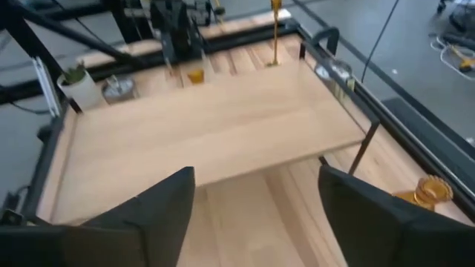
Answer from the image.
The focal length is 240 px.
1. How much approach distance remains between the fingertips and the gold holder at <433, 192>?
roughly 0.171 m
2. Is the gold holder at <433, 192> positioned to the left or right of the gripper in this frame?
right
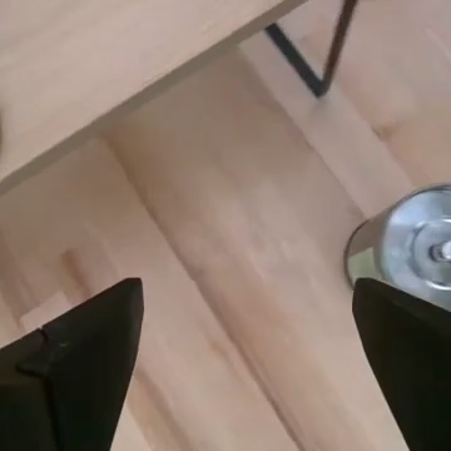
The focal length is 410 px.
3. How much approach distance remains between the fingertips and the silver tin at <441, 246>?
roughly 0.110 m
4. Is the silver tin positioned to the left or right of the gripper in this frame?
right
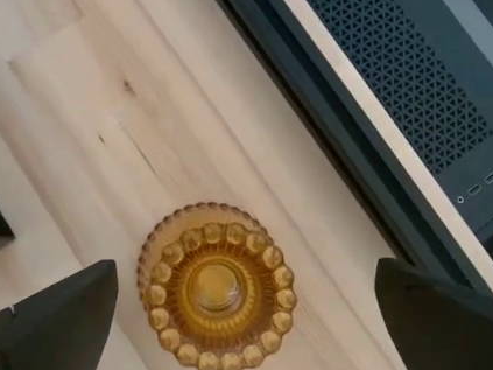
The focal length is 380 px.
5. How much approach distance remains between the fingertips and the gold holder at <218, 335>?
roughly 0.021 m
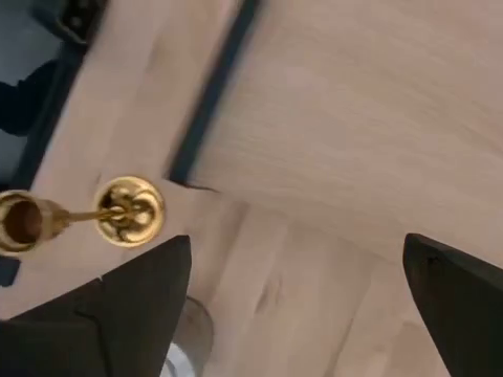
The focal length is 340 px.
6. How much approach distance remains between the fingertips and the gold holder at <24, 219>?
roughly 0.061 m
